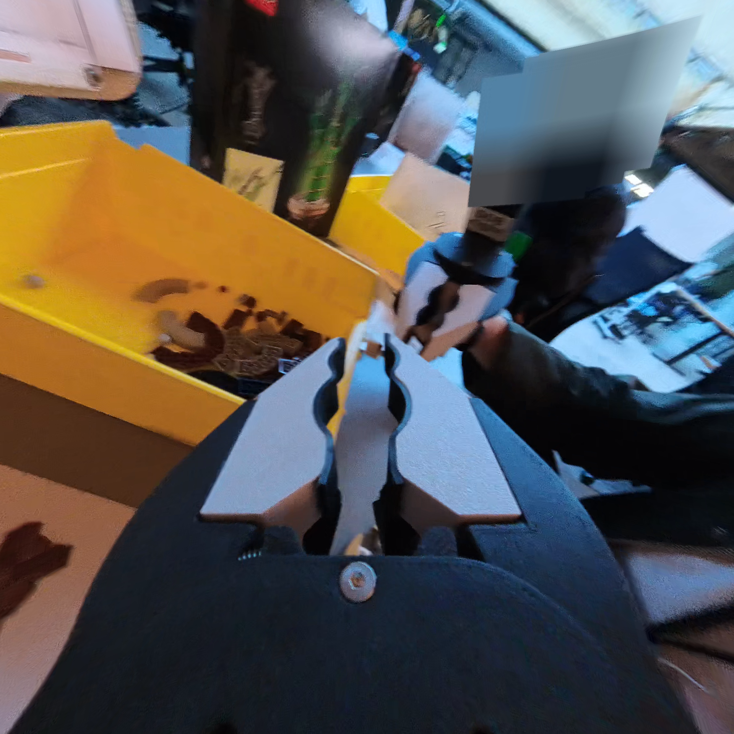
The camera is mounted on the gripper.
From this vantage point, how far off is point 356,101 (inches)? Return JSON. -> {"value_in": 14.1}
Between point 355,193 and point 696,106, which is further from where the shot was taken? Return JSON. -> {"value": "point 696,106"}
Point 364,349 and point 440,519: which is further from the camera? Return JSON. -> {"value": "point 364,349"}
